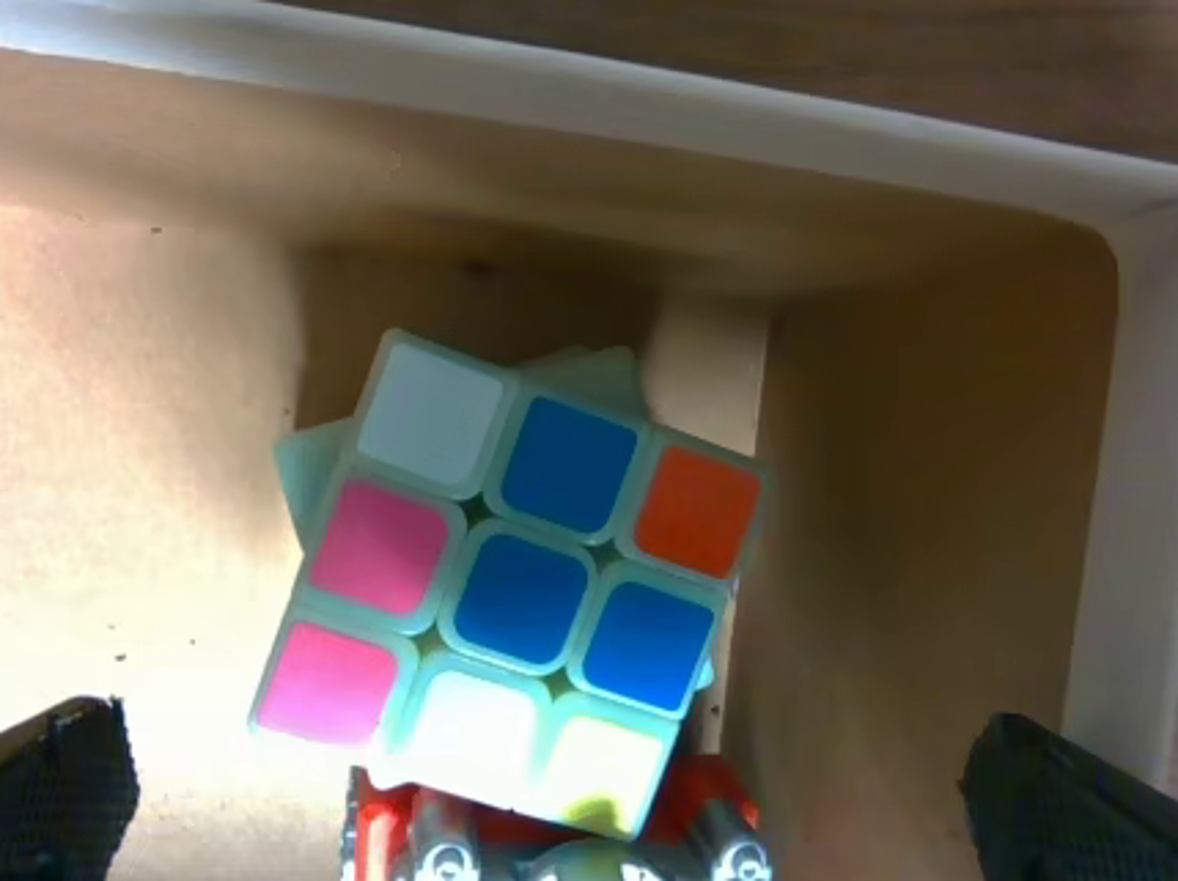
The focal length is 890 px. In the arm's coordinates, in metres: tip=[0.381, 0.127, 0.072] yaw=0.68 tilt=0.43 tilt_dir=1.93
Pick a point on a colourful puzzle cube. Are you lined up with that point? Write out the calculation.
Colourful puzzle cube: pixel (512, 580)
Spot straight below the gripper: (511, 712)
Error right in the image ≈ -0.001 m
Error up in the image ≈ 0.018 m
Image right, in the arm's axes = (cos(yaw), sin(yaw)) = (cos(0.68), sin(0.68)) = (0.778, 0.629)
Image up, in the arm's axes = (-sin(yaw), cos(yaw)) = (-0.629, 0.778)
Move = error right × image right + error up × image up = -0.001 × (0.778, 0.629) + 0.018 × (-0.629, 0.778) = (-0.012, 0.013) m
New position = tip + move = (0.381, 0.127) + (-0.012, 0.013) = (0.369, 0.140) m
Distance to move = √((-0.012)² + 0.013²) = 0.018 m
Lined up (within 0.02 m)? 0.018 < 0.02, so yes
